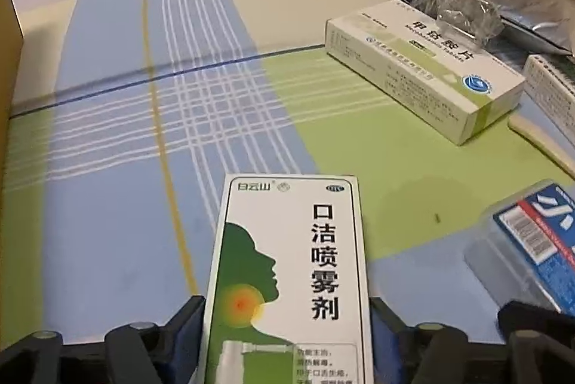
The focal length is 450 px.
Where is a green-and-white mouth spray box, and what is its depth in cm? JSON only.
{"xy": [290, 272], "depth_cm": 14.9}
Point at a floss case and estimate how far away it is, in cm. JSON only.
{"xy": [553, 236], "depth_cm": 16.1}
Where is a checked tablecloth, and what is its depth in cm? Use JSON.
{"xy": [177, 69], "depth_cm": 28.6}
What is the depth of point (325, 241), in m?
0.16
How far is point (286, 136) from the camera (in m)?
0.24
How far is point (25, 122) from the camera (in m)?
0.25
